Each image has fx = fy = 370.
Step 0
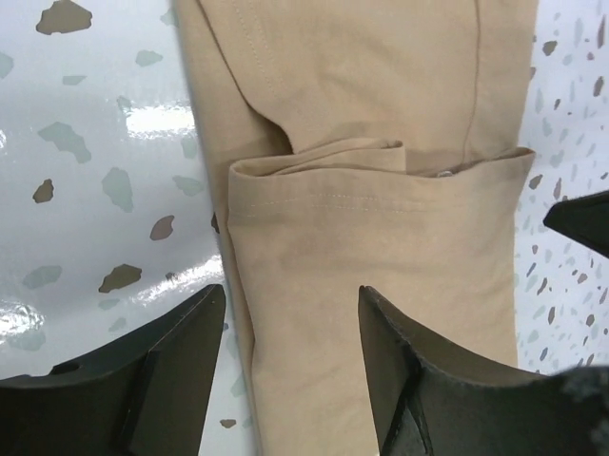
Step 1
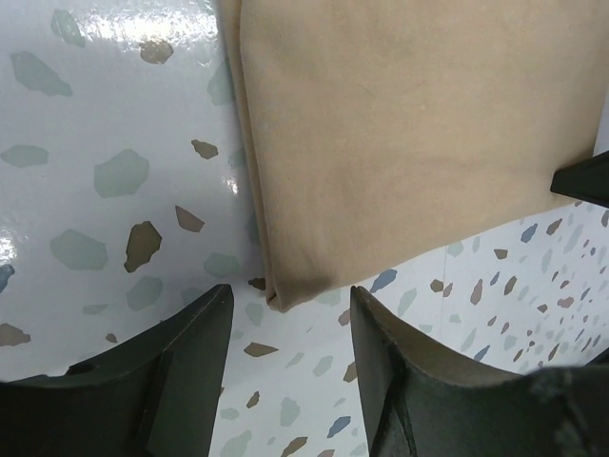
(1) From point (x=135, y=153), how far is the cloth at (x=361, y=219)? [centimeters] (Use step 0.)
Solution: 11.8
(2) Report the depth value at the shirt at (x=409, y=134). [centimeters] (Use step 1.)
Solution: 17.3
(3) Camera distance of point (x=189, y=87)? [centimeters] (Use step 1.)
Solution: 12.9
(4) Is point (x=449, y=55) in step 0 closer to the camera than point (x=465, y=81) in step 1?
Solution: no
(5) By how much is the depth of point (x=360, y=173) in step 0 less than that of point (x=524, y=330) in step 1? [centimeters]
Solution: 12.8
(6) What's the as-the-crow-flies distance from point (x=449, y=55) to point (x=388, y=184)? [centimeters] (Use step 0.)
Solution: 10.8
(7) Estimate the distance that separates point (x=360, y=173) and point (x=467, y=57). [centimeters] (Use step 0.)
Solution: 13.2
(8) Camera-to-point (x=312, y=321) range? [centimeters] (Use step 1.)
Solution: 19.4
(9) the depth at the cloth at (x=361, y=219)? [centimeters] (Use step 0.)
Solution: 20.8
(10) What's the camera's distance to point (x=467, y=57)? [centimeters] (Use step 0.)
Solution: 24.9
